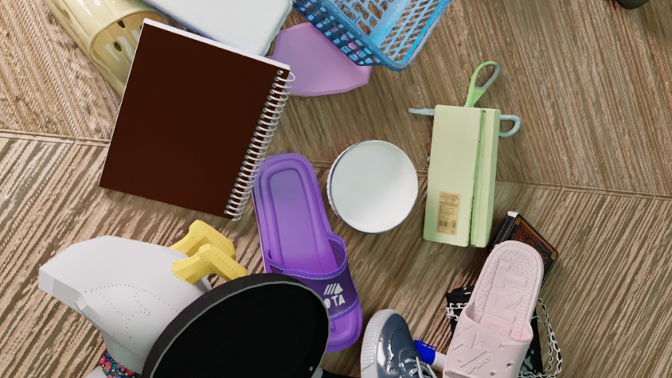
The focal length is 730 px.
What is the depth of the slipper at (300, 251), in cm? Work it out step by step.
Edges: (265, 158), (344, 349)
True size across the view ≈ 25.6 cm
Size in the image = √((344 − 265)² + (349 − 158)²) = 207 px
Distance = focal length × true size / size in the image = 730 × 25.6 / 207 = 90.3 cm
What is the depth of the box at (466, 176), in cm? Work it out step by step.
Edges: (466, 106), (456, 245)
True size across the view ≈ 19.0 cm
Size in the image = √((466 − 456)² + (245 − 106)²) = 139 px
Distance = focal length × true size / size in the image = 730 × 19.0 / 139 = 99.8 cm
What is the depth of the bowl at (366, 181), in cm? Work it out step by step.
Edges: (372, 140), (372, 233)
True size across the view ≈ 12.0 cm
Size in the image = 233 − 140 = 93 px
Distance = focal length × true size / size in the image = 730 × 12.0 / 93 = 94.2 cm
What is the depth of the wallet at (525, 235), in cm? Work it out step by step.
Edges: (498, 229), (555, 262)
True size across the view ≈ 9.3 cm
Size in the image = √((555 − 498)² + (262 − 229)²) = 66 px
Distance = focal length × true size / size in the image = 730 × 9.3 / 66 = 102.9 cm
